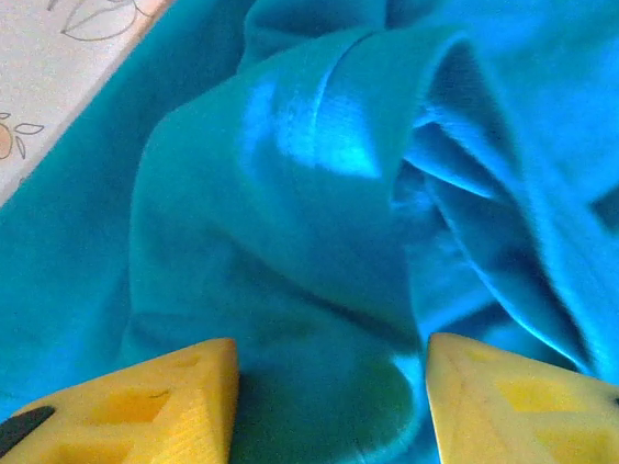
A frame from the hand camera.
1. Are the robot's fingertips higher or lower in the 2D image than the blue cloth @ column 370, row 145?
lower
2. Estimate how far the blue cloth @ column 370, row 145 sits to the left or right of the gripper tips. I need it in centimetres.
0.6 centimeters right
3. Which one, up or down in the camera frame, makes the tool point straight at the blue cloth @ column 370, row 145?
up
